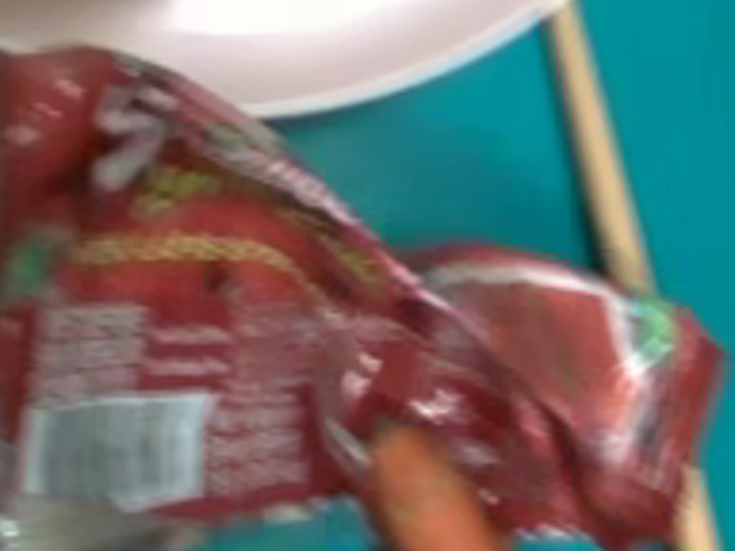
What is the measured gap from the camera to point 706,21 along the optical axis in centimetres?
22.7

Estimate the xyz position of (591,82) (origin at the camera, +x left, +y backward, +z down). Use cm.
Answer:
(-3.7, -21.9, -3.3)

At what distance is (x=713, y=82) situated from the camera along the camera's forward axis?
228mm

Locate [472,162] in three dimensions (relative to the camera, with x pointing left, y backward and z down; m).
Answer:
(-0.017, -0.219, -0.019)

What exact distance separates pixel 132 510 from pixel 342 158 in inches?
2.83

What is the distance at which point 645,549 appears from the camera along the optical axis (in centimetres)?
23.0

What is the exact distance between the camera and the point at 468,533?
0.207 metres

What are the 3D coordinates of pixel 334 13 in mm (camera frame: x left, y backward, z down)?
(6, -206, -43)

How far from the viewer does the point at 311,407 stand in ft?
0.641

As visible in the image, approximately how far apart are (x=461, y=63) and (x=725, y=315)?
6.6 cm

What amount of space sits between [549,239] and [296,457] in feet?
0.197

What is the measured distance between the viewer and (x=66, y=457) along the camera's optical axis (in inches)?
6.51

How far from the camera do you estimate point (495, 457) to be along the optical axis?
20.5cm

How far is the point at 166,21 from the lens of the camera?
0.660ft

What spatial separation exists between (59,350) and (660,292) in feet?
0.375

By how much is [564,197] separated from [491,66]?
2.6 centimetres

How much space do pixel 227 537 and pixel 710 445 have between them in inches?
3.47

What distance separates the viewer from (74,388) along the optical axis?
0.536ft
